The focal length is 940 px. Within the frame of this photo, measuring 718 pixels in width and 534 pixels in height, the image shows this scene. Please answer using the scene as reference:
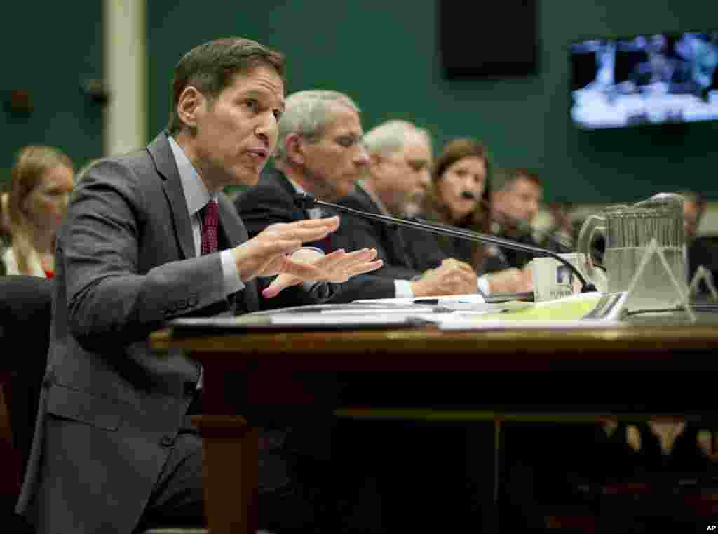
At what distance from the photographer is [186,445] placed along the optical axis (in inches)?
58.9

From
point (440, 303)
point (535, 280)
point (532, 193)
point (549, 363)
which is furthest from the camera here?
point (532, 193)

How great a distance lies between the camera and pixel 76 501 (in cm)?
144

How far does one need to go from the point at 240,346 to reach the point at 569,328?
0.38m

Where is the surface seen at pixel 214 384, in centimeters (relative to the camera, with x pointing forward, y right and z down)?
(110, -17, 14)

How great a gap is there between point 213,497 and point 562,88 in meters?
6.21

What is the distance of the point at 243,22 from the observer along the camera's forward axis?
7.42m

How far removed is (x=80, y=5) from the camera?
24.1ft

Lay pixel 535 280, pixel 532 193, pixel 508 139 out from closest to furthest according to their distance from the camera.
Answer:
pixel 535 280, pixel 532 193, pixel 508 139

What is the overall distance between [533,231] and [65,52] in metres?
4.88

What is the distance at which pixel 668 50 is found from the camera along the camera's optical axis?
6406 millimetres

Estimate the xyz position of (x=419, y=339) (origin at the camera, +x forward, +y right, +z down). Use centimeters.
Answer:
(102, 7, 8)

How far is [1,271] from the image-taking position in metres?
2.98

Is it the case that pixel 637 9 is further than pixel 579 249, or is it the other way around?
pixel 637 9

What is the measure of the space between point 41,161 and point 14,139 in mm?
4078

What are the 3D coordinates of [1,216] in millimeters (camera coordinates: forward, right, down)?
(3703, -1411, -199)

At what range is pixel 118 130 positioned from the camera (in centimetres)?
743

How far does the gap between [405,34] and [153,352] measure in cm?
596

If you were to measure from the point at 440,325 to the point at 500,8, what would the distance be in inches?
239

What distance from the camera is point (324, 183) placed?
298 centimetres

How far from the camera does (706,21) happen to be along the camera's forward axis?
21.4 feet

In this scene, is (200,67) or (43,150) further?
(43,150)

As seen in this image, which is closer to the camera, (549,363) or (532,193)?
(549,363)
